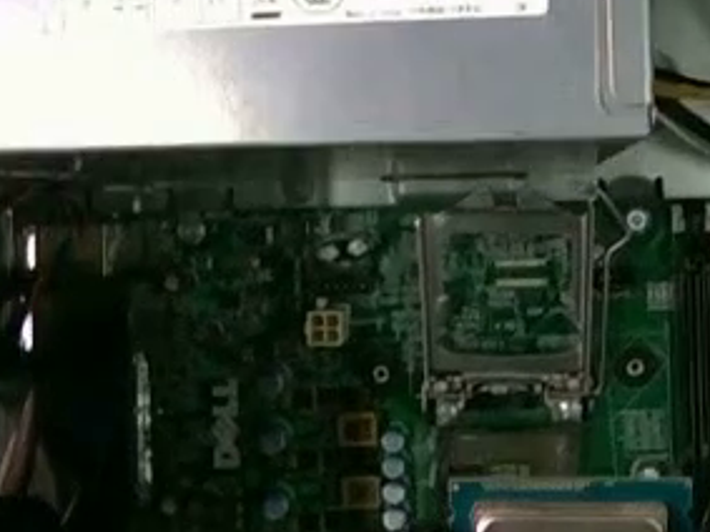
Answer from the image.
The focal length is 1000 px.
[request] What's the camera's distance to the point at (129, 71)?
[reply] The point at (129, 71) lies at roughly 6.3 in from the camera.
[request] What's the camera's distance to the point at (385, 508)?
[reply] The point at (385, 508) lies at roughly 11.8 in from the camera.
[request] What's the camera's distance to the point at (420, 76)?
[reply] The point at (420, 76) lies at roughly 6.0 in from the camera.
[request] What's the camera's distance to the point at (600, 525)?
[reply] The point at (600, 525) lies at roughly 5.9 in from the camera.
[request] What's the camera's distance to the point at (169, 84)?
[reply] The point at (169, 84) lies at roughly 6.3 in from the camera.
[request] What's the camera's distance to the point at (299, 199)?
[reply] The point at (299, 199) lies at roughly 12.0 in from the camera.
